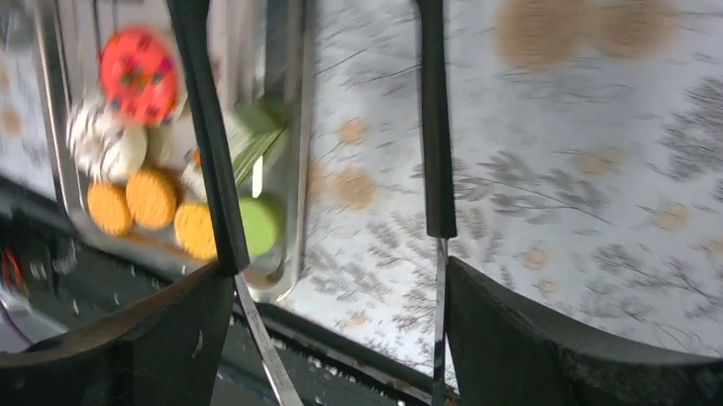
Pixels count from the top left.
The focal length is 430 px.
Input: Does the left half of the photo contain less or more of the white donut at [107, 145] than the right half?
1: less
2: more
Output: 2
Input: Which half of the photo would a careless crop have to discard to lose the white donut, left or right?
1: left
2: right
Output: 1
